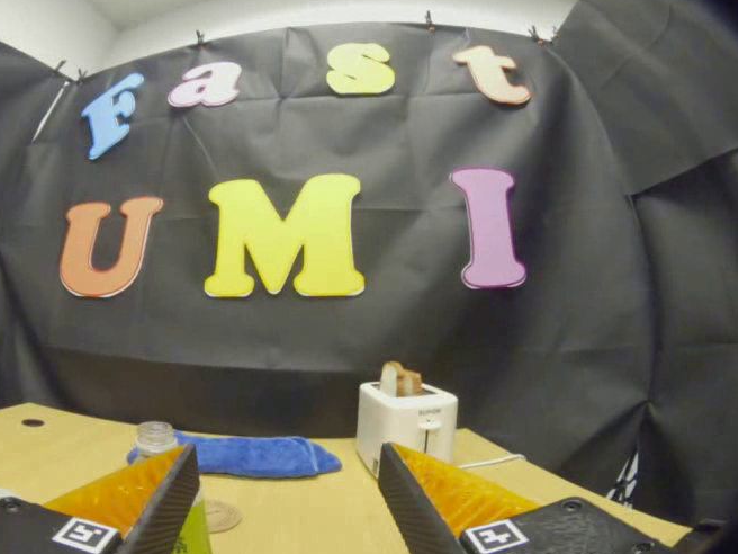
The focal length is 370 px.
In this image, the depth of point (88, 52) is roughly 106.4 cm.
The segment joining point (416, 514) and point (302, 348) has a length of 65.0 cm.
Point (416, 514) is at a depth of 9.3 cm.
